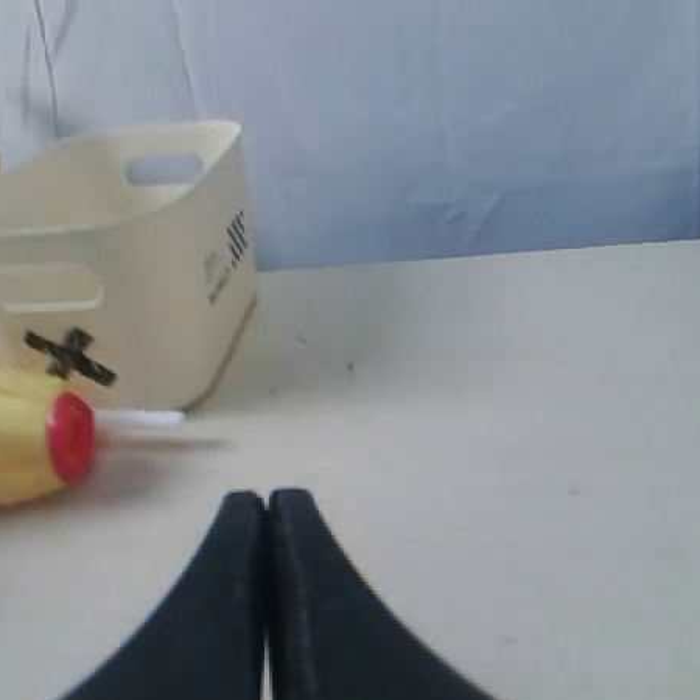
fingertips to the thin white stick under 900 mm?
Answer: Yes
